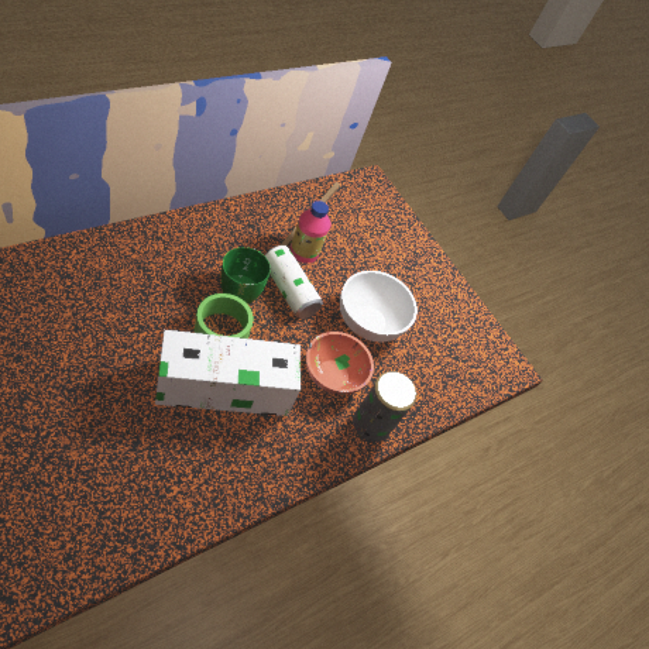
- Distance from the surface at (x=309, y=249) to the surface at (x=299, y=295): 119 millimeters
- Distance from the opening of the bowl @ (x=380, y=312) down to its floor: 58 millimeters
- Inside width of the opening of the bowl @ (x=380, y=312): 130 millimeters
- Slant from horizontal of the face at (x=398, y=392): 0 degrees
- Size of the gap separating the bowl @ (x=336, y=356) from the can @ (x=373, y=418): 16 millimeters
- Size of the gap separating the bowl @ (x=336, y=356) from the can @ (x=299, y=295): 60 millimeters
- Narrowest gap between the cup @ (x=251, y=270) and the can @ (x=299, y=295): 18 millimeters
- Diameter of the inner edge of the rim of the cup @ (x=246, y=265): 79 millimeters
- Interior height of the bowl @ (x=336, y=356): 44 millimeters
